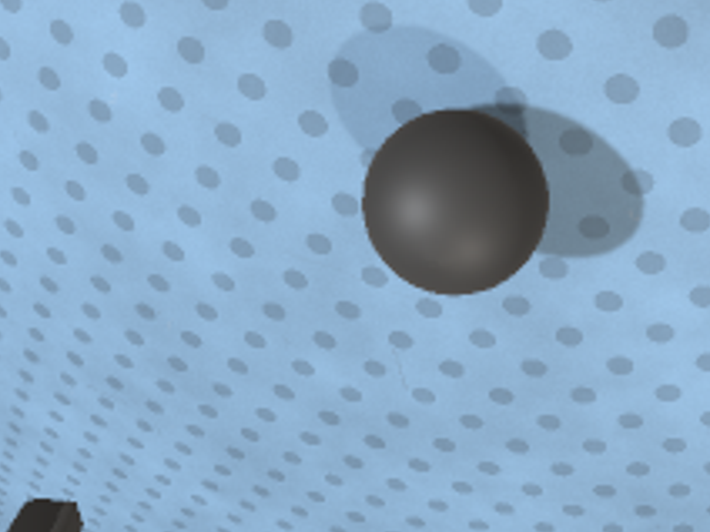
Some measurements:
what is distance of the ball at pixel (457, 202) to the camera
Answer in cm. 16.5 centimeters
what is distance of point (75, 483) to the camera
Answer in cm. 39.5 centimeters
Is point (420, 363) further back in the scene than point (11, 376)? no
I'd like to know the distance between the ball at pixel (457, 202) and point (75, 483). Answer in cm. 30.0 centimeters
What depth would a depth sensor at the camera report for point (306, 513) (cm)? 34.0 centimeters
Measure the straight-line distance from point (306, 513) to point (420, 363). Answer in cm. 11.7 centimeters
